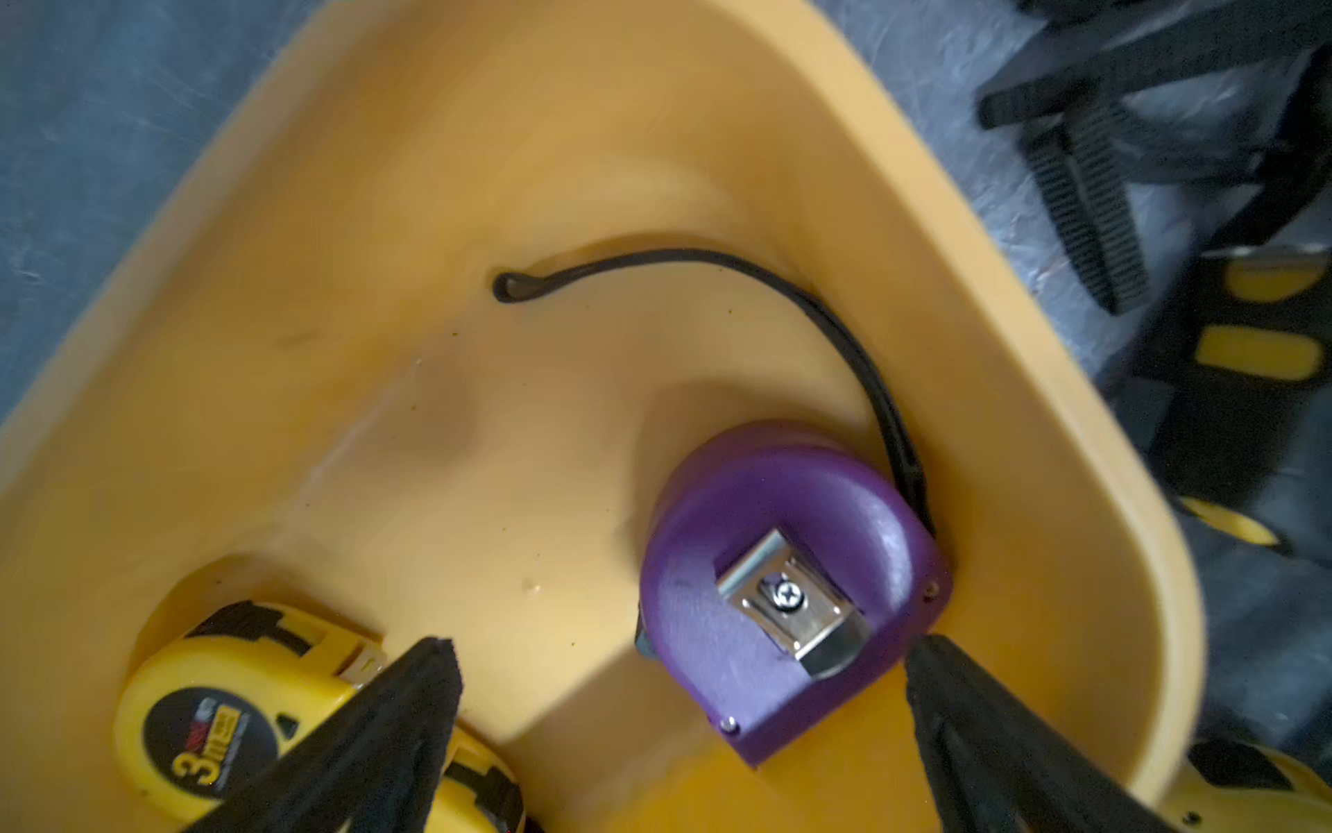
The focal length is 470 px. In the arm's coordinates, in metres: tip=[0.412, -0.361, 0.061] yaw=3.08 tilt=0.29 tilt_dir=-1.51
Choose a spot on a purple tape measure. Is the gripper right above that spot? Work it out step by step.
Purple tape measure: pixel (778, 577)
Spot straight below the gripper: (670, 624)
Error right in the picture: about 0.023 m
Error up in the picture: about 0.014 m
Picture right, in the arm's axes = (cos(yaw), sin(yaw)) = (cos(3.08), sin(3.08)) = (-0.998, 0.062)
Picture up, in the arm's axes = (-sin(yaw), cos(yaw)) = (-0.062, -0.998)
Move = error right * picture right + error up * picture up = 0.023 * (-0.998, 0.062) + 0.014 * (-0.062, -0.998) = (-0.024, -0.013) m
Goal = tip + move = (0.412, -0.361) + (-0.024, -0.013) = (0.388, -0.374) m
Distance to move = sqrt((-0.024)^2 + (-0.013)^2) = 0.027 m
Lined up (within 0.02 m)? 0.027 >= 0.02, so no
